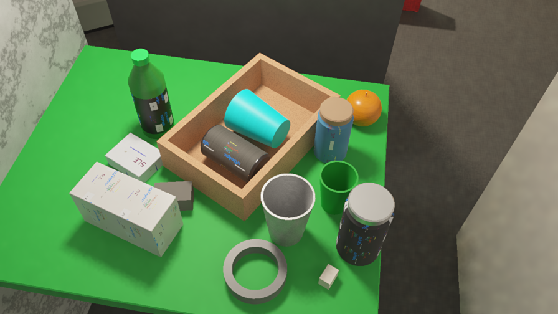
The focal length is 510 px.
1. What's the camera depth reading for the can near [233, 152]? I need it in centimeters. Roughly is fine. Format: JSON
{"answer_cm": 91}
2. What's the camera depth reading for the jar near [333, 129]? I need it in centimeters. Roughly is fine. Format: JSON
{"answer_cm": 89}
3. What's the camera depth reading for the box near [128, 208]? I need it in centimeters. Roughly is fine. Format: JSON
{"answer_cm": 81}
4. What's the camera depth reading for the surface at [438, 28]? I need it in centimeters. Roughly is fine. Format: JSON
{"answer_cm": 218}
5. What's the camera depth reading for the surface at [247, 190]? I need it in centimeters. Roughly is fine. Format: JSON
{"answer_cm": 85}
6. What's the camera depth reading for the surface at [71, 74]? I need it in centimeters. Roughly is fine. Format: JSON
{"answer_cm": 112}
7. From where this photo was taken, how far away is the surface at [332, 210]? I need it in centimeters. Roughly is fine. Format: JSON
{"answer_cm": 90}
